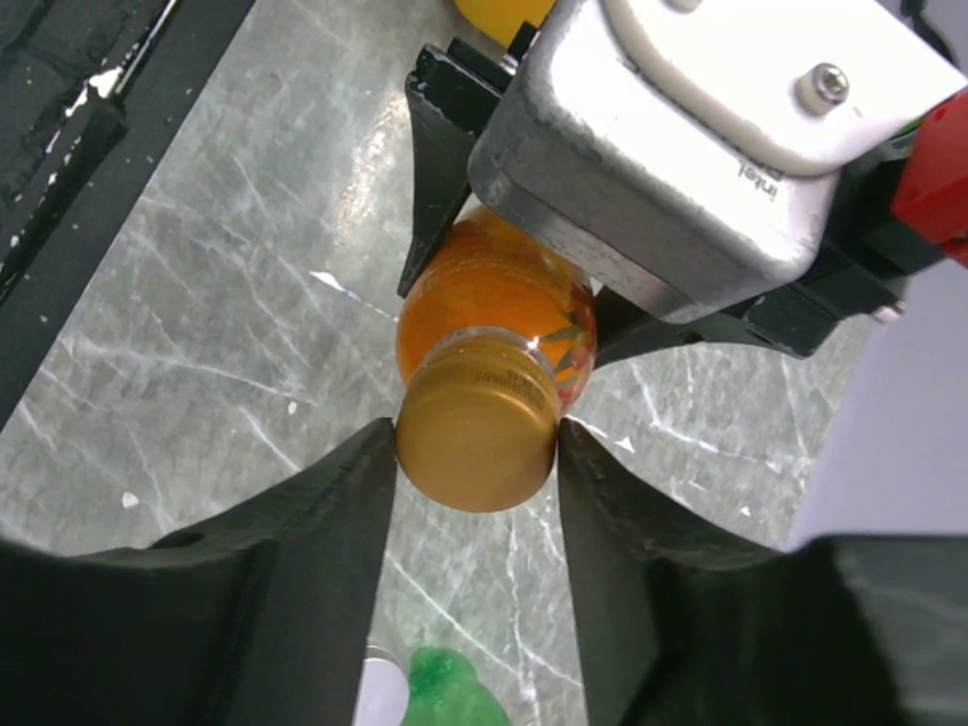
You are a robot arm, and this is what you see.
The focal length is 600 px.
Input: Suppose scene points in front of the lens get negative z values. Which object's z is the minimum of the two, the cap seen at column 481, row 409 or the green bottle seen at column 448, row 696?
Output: the green bottle
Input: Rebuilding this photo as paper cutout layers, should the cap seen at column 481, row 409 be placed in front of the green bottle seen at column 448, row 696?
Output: yes
